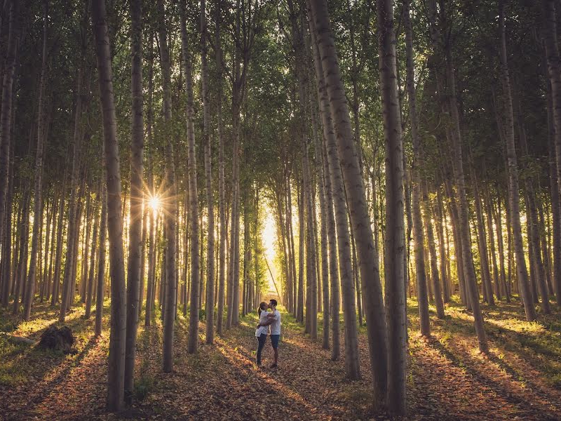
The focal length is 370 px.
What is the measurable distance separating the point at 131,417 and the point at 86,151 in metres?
17.6

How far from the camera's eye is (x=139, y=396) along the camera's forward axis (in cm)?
647

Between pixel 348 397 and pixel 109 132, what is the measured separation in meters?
6.42

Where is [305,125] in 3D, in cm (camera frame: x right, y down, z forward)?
(93, -320, 1392)

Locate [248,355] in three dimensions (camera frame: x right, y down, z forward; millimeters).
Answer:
(-1060, 4774, 12072)

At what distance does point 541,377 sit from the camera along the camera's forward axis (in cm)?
790

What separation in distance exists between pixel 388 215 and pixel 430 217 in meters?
10.0

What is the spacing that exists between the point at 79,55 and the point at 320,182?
41.3 feet

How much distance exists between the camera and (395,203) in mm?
5546

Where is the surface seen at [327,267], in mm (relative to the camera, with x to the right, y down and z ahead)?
(1574, 1939, 12526)

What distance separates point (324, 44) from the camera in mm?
5994

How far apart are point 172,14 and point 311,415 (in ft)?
31.5

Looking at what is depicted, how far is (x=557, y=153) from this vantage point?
8026 mm

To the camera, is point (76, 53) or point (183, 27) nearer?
point (183, 27)

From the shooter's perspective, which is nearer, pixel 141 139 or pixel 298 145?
pixel 141 139

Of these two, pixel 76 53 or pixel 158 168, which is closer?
pixel 158 168

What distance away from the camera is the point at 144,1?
7.53m

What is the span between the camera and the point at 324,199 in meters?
12.5

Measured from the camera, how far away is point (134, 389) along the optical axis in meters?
6.54

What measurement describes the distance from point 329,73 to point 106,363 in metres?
8.91

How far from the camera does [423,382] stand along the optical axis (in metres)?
8.30

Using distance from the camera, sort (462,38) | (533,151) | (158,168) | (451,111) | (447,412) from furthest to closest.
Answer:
(533,151), (462,38), (451,111), (158,168), (447,412)

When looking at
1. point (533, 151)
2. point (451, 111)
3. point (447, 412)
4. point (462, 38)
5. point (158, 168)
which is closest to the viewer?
point (447, 412)
